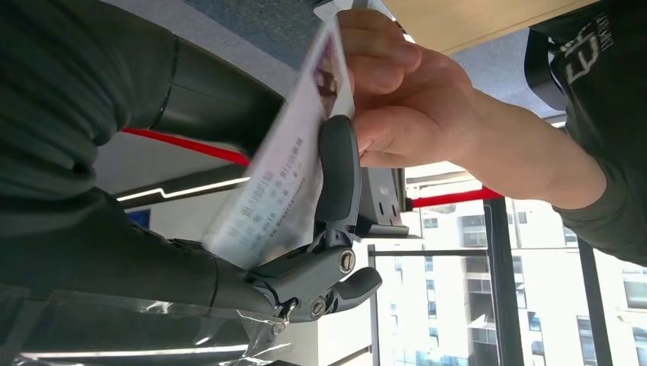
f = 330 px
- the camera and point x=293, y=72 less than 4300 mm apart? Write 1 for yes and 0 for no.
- 1
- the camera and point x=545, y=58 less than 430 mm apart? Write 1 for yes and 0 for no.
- 0
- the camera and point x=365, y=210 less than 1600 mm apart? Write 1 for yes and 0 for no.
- 1
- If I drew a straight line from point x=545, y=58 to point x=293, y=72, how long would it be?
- 1536 mm
